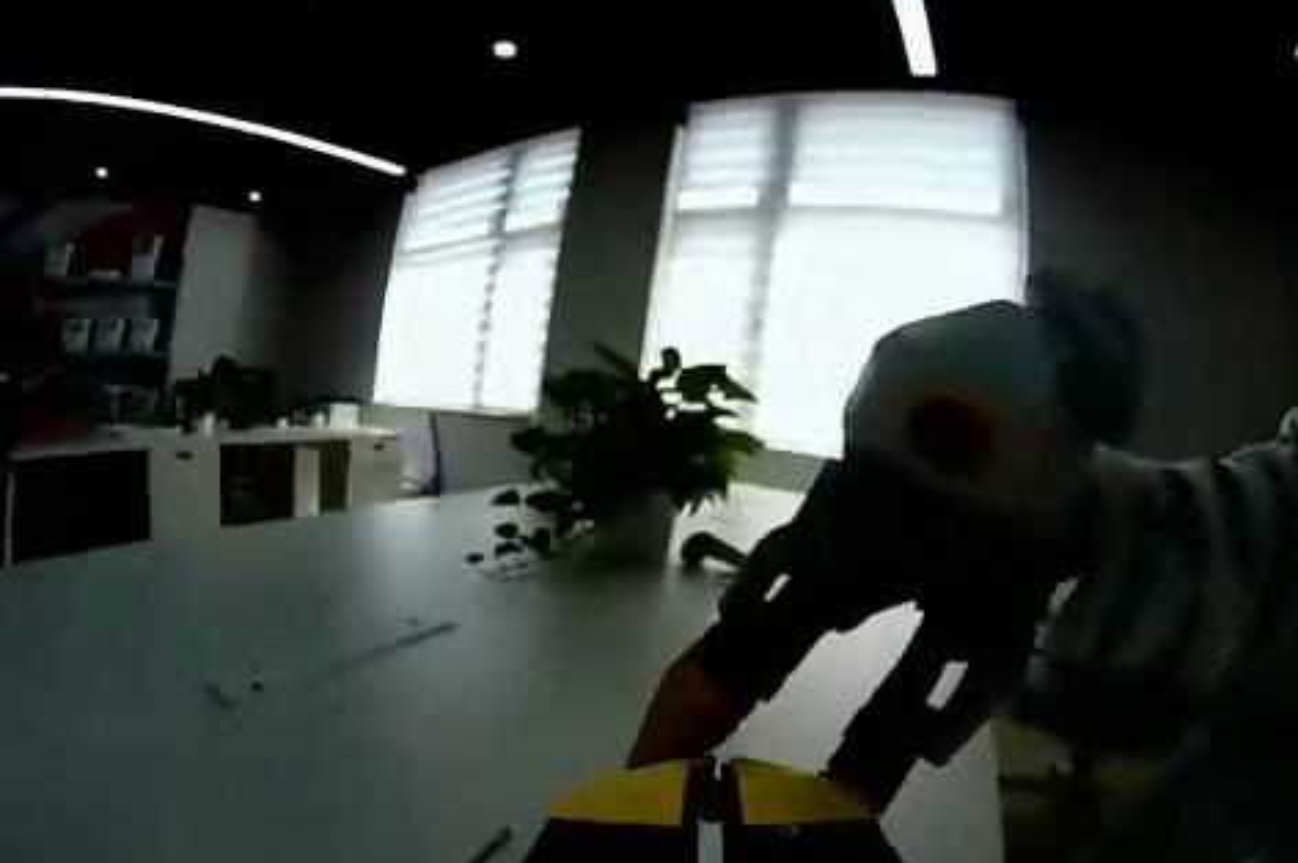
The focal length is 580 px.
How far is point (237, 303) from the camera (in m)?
3.74
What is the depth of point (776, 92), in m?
2.38
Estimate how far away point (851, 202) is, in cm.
235.8
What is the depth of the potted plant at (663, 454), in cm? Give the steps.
Actual span ≈ 38.9 cm
Opposite edges: (522, 451), (747, 456)
Apparent span = √((747 - 522)² + (456 - 451)²) = 225 px
Distance = focal length × actual span / apparent span = 580 × 38.9 / 225 = 100.3 cm
